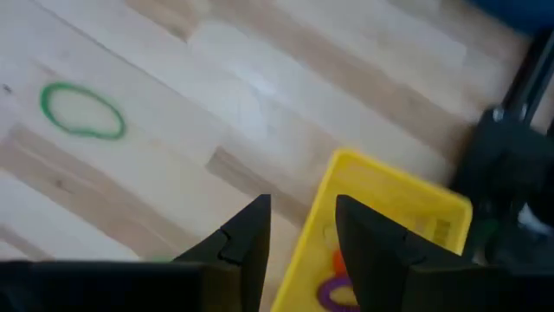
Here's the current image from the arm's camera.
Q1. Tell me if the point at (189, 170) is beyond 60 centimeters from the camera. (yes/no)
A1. no

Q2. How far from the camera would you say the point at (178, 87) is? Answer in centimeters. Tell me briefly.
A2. Its depth is about 25.6 centimeters.

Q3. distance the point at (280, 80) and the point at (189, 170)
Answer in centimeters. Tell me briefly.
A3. Straight line: 11.8 centimeters.

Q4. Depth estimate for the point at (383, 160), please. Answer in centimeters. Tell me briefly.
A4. I'd estimate 26.7 centimeters.

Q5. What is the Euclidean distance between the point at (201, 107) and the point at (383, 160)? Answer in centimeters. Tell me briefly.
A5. About 17.8 centimeters.

